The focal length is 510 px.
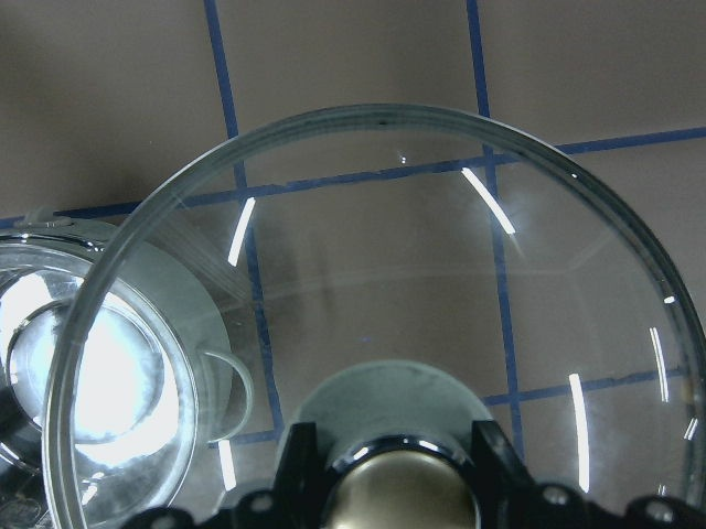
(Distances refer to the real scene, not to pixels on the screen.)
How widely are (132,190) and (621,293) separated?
1.570ft

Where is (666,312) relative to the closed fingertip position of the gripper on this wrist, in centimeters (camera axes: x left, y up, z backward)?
(-10.2, 4.0, -2.7)

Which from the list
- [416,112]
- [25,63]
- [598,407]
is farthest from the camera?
[598,407]

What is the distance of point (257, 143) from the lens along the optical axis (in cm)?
18.4

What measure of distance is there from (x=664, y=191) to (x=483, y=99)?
20.0cm

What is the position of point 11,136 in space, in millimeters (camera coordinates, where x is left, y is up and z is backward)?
(310, 116, -460)

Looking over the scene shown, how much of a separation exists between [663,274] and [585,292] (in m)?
0.341

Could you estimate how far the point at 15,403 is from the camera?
17.65 inches

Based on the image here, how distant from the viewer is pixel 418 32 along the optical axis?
18.46 inches

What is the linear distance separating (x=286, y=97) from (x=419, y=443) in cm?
40.0

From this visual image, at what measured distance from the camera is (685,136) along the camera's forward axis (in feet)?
1.618

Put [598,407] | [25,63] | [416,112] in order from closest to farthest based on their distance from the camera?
[416,112], [25,63], [598,407]

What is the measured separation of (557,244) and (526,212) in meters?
0.045

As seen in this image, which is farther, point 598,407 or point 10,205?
point 598,407

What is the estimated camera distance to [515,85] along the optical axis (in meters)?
0.479

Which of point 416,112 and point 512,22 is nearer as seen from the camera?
point 416,112

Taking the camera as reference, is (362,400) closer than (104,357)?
Yes

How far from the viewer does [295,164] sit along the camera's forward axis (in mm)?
476

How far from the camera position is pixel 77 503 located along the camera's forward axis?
7.45 inches

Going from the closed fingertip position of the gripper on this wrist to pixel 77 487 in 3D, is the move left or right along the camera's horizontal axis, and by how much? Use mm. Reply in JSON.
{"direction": "left", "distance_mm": 115}

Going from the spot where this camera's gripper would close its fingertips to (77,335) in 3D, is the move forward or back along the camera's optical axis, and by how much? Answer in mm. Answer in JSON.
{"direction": "forward", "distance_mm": 22}

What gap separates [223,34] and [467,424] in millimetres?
429

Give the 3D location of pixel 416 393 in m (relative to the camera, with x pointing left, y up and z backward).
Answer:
(-0.018, -0.038, -0.149)

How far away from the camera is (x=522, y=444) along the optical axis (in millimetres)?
520

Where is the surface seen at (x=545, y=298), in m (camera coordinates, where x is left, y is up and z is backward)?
(-0.187, -0.033, -0.504)

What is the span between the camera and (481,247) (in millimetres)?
495

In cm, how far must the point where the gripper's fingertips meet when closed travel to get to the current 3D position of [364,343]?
34.0
